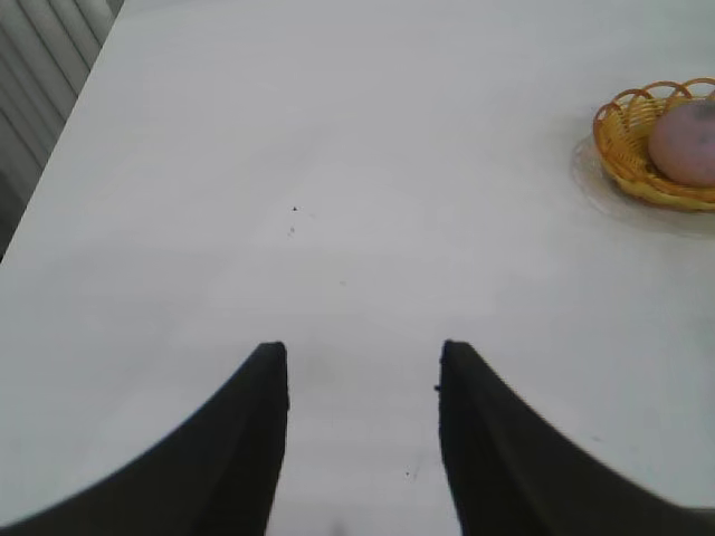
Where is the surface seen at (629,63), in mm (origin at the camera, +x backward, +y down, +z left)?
(-519, -170, -236)

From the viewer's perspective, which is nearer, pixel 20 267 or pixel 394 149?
pixel 20 267

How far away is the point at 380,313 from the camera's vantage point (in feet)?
1.221

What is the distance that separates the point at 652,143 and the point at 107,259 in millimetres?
395

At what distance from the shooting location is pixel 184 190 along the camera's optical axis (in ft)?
1.418

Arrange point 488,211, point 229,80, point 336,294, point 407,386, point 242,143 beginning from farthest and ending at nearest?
point 229,80 > point 242,143 > point 488,211 > point 336,294 > point 407,386

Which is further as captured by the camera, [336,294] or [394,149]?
[394,149]

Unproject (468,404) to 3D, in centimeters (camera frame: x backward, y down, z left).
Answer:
(-9.7, 2.5, -1.7)

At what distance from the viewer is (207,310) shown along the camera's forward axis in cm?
37.4

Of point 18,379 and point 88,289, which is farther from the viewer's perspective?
point 88,289

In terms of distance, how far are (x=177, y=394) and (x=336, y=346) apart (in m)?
0.098

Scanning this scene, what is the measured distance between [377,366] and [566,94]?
0.300 m

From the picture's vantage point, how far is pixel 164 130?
0.471 metres

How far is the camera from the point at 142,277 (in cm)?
38.8

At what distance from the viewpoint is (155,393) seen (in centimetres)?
34.2

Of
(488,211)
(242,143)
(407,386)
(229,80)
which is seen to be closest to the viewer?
(407,386)

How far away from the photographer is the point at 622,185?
41.2 cm

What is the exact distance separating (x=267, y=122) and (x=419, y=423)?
27.5 centimetres

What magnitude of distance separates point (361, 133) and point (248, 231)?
128mm

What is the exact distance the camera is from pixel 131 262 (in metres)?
0.395

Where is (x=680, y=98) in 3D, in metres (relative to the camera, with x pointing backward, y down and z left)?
(-0.452, -0.120, -0.246)

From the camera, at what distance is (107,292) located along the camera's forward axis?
15.03 inches

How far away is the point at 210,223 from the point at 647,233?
309mm
